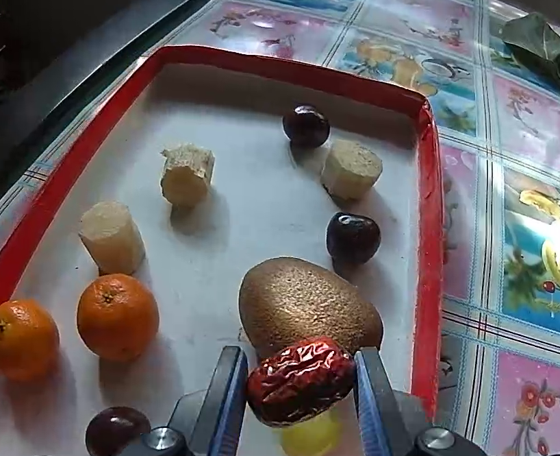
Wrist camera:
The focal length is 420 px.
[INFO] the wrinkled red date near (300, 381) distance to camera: 105 millimeters
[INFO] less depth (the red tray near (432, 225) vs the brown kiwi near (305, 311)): the brown kiwi
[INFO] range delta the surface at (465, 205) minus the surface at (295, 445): 111 millimeters
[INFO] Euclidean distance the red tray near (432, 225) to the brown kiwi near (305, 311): 94 millimeters
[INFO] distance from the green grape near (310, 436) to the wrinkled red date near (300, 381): 55 millimeters
